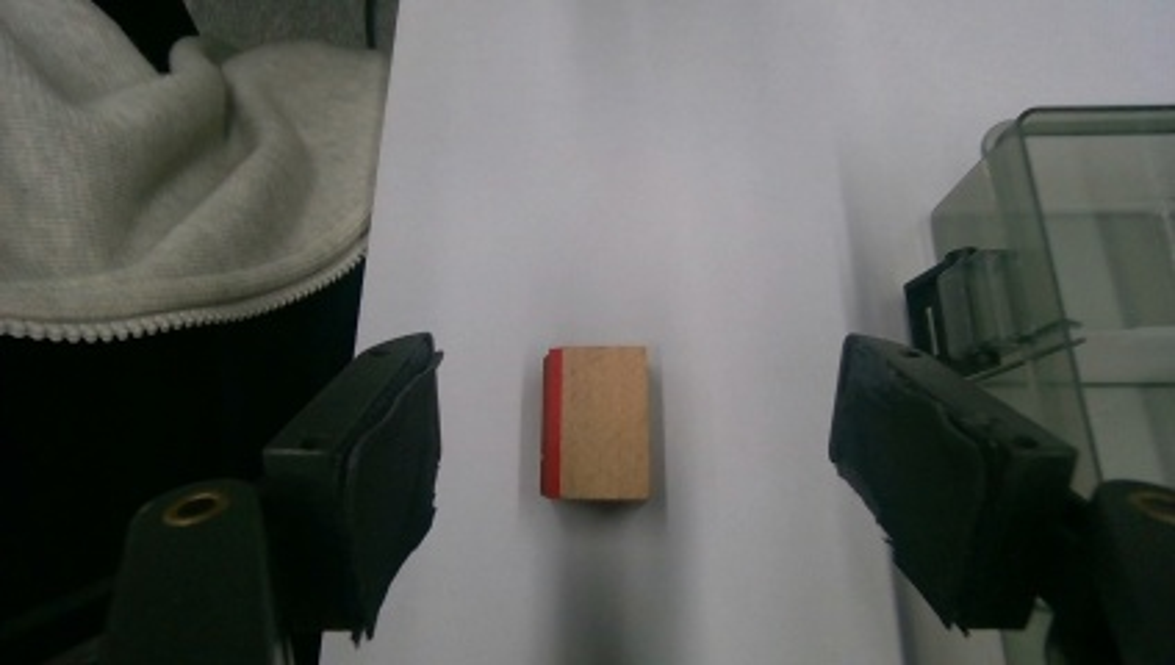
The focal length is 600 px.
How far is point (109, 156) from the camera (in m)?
0.165
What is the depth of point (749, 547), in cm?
14.2
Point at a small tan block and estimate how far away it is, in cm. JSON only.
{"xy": [597, 422], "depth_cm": 13.8}
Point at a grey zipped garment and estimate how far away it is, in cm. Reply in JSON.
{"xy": [167, 167], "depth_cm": 19.2}
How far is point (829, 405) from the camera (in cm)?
15.1
